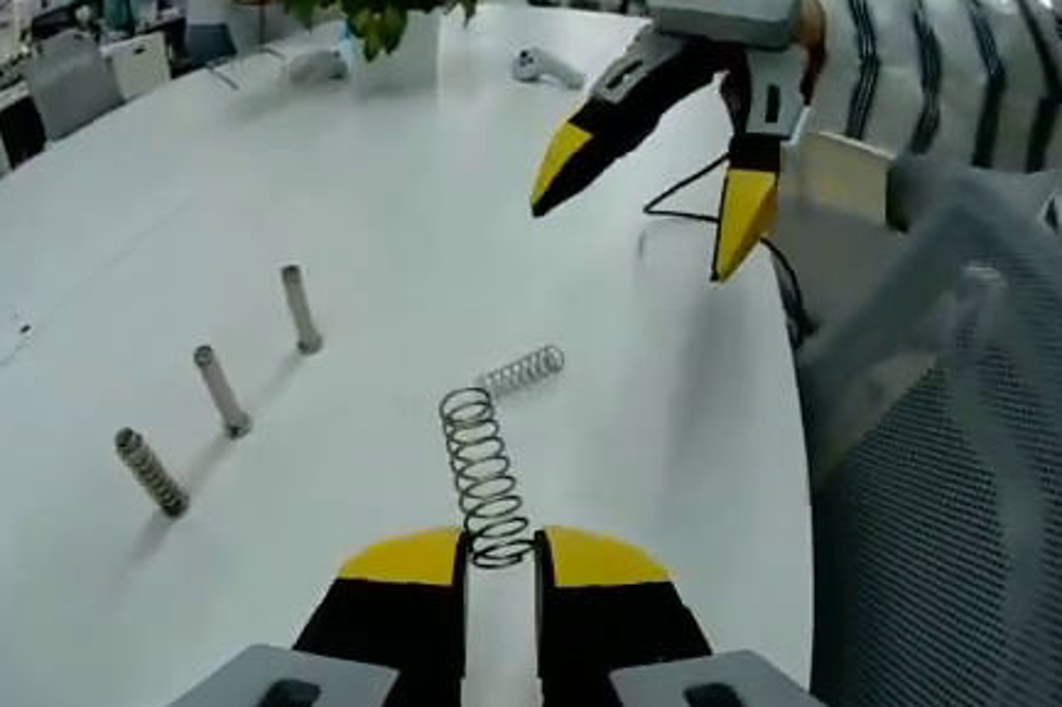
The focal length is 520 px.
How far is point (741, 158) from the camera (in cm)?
20.6
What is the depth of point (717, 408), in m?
0.28
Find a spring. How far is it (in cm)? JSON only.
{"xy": [543, 362], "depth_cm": 30.0}
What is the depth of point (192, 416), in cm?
26.1
